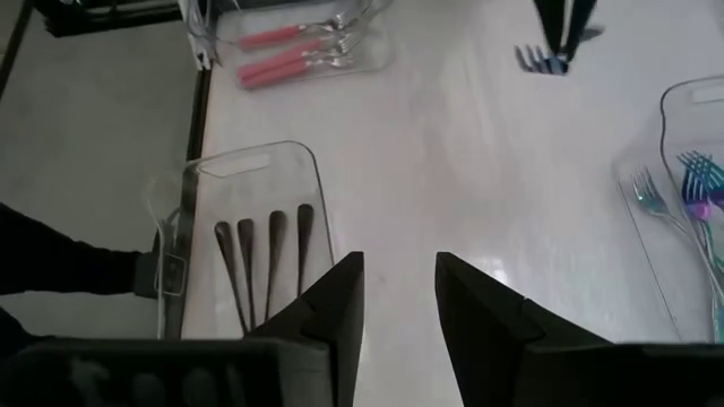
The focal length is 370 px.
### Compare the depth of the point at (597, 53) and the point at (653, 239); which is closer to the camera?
the point at (653, 239)

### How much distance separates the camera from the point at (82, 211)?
1471 mm

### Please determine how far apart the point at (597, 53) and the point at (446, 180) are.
270 mm

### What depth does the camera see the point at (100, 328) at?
1355 mm

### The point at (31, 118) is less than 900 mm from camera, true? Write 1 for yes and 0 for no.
0

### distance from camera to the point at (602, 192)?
412 mm

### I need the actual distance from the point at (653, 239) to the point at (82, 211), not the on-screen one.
1816 mm

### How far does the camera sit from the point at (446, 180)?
438 mm

